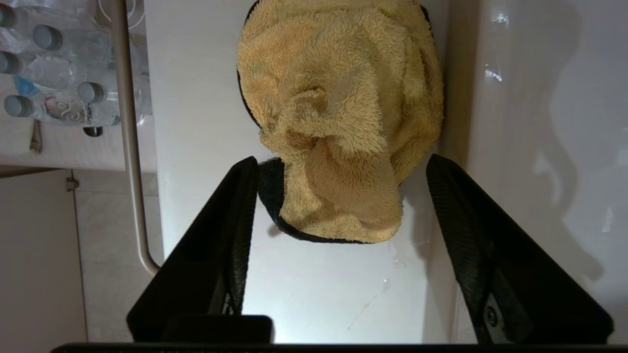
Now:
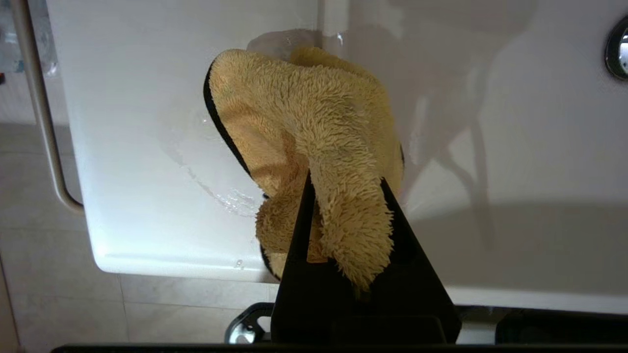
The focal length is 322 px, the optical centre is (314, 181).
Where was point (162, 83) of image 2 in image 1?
[254, 138]
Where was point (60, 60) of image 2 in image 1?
[152, 117]
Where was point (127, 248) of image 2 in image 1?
hidden
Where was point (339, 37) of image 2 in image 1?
hidden
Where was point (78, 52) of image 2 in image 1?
[170, 108]
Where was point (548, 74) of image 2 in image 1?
out of view
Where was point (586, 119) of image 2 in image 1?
out of view
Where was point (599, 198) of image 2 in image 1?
out of view
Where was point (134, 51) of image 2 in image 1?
[226, 104]
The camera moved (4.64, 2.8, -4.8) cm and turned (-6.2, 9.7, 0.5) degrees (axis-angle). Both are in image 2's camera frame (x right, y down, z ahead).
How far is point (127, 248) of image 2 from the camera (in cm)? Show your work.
Same point in image 1: hidden, so can't triangulate
Depth by eye ≈ 31.3 cm
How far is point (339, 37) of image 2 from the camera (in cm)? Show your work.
Same point in image 1: hidden, so can't triangulate
Depth by eye ≈ 27.7 cm
